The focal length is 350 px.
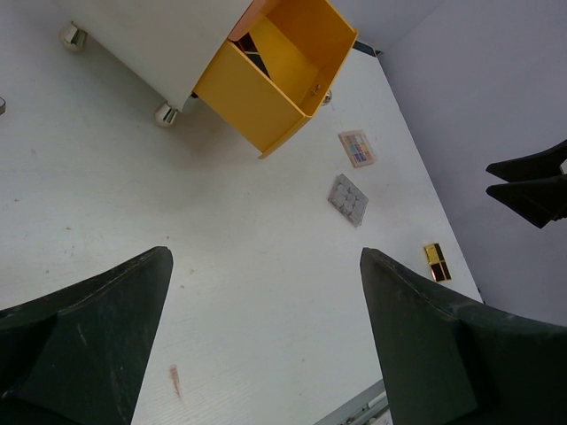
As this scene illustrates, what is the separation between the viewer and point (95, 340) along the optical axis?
90mm

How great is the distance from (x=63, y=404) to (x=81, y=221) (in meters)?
0.289

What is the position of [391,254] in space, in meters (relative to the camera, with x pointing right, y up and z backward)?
(0.202, -0.068, -0.614)

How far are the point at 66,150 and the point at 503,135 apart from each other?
833 mm

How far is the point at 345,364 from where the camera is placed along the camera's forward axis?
461 mm

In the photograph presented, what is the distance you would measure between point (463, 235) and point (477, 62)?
1.325ft

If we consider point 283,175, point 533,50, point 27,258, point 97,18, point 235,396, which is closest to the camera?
point 27,258

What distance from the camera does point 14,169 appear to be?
0.311 metres

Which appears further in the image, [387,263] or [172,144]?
[172,144]

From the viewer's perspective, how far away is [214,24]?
0.276 metres

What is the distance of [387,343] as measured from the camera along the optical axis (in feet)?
0.373

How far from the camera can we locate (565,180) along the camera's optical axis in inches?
16.61

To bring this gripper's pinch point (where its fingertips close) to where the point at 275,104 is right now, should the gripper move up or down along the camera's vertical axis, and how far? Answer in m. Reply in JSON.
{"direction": "up", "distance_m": 0.117}

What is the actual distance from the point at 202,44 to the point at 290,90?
0.563 feet

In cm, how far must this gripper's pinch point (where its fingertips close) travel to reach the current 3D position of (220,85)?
22.4

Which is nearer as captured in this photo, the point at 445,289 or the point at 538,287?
the point at 445,289

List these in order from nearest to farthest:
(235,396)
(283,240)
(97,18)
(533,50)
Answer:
1. (97,18)
2. (235,396)
3. (283,240)
4. (533,50)

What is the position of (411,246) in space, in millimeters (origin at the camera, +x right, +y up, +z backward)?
(257, -58, -661)

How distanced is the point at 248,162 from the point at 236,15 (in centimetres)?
23.3

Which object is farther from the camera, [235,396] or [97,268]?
[235,396]

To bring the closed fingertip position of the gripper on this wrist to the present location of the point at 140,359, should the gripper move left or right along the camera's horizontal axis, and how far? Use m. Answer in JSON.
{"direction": "left", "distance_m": 0.041}

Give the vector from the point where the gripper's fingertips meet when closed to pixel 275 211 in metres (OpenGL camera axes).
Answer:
(0.004, 0.023, -0.337)

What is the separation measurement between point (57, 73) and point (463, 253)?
0.873 meters

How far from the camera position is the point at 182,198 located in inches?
15.91

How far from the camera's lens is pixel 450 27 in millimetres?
827

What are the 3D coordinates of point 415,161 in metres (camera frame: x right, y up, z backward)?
(0.325, 0.127, -0.810)

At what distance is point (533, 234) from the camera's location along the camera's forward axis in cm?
73.6
